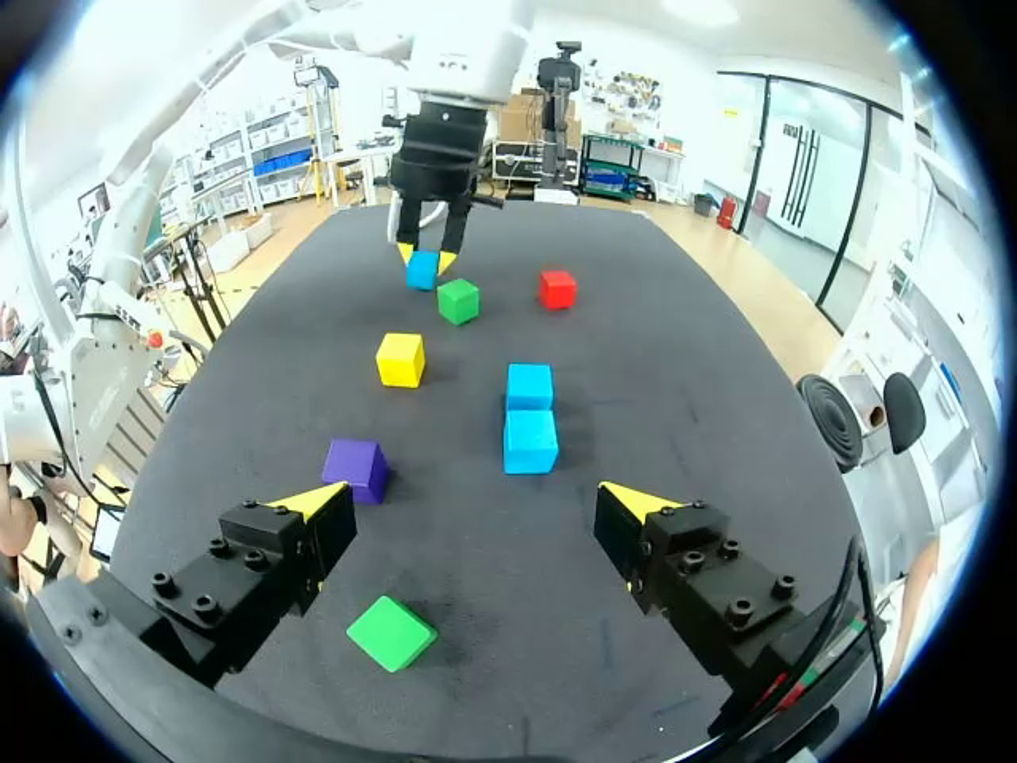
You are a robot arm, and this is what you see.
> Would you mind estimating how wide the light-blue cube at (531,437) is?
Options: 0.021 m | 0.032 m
0.032 m
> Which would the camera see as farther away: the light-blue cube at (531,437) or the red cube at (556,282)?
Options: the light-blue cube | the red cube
the red cube
